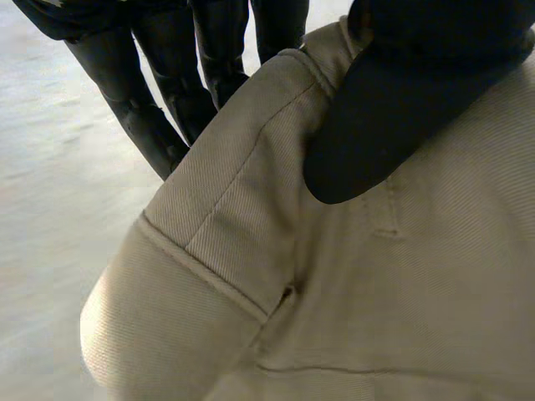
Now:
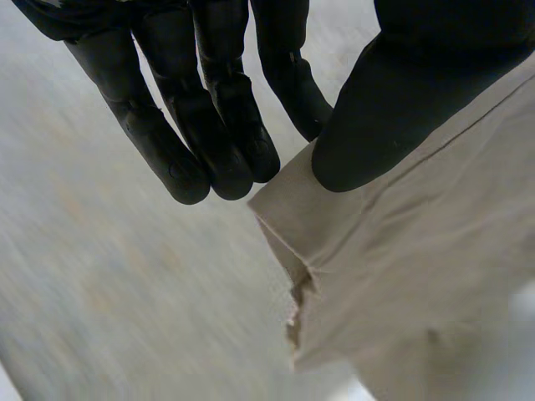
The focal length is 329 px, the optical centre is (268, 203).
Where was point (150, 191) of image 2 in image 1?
[91, 266]
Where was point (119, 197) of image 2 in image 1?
[51, 272]
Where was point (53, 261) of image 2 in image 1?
out of view
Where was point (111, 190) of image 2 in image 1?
[43, 263]
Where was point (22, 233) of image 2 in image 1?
out of view
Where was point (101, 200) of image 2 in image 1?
[28, 274]
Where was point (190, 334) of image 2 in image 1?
out of view
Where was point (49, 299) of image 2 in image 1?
out of view
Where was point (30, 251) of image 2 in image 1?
out of view
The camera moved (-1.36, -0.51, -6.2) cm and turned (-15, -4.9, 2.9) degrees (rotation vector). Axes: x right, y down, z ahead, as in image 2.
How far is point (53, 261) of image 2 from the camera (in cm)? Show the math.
Match in image 1: out of view, so can't triangulate
Depth by eye ≈ 58.8 cm
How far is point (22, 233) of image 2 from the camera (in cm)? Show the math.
Match in image 1: out of view, so can't triangulate
Depth by eye ≈ 58.7 cm
